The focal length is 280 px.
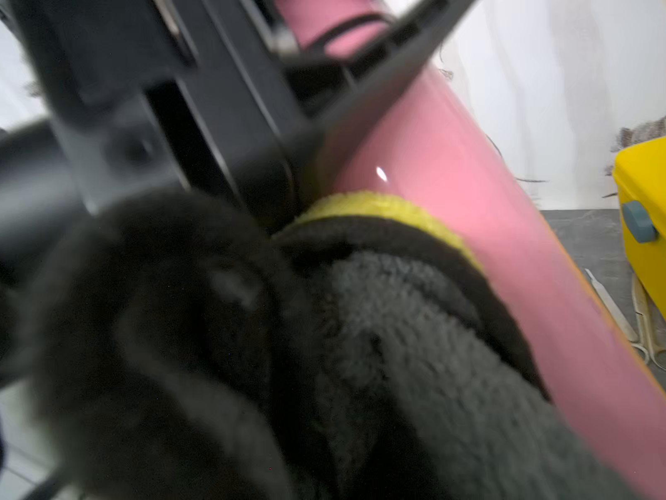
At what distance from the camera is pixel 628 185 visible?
0.310 m

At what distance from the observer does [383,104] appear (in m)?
0.068

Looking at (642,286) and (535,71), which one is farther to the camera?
(535,71)

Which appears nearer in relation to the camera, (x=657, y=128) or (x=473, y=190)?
(x=473, y=190)

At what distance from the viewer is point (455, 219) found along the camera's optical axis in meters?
0.071

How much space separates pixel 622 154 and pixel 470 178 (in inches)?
16.17

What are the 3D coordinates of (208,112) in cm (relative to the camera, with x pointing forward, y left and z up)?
(5.5, 2.5, 2.5)

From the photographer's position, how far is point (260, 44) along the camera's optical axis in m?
0.058

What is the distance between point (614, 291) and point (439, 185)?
0.469 meters

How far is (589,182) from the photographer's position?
1.686 ft

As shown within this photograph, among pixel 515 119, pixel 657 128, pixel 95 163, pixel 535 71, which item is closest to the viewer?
pixel 95 163

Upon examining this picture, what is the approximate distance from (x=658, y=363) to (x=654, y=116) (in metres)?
0.344

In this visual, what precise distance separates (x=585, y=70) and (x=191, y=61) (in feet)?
2.020

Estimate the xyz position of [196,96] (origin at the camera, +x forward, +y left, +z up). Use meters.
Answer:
(0.055, 0.027, 0.028)

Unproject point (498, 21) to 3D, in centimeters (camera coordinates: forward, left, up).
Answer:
(47.8, -28.5, 36.7)

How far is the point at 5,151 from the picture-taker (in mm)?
57

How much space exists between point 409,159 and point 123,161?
0.204 feet

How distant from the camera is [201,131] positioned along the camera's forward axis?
55 millimetres

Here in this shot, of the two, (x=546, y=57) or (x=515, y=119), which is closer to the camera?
(x=546, y=57)

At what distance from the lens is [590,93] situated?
44.8 cm

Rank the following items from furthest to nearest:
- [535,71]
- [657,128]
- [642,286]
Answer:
1. [535,71]
2. [657,128]
3. [642,286]

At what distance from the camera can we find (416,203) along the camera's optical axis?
0.229 ft
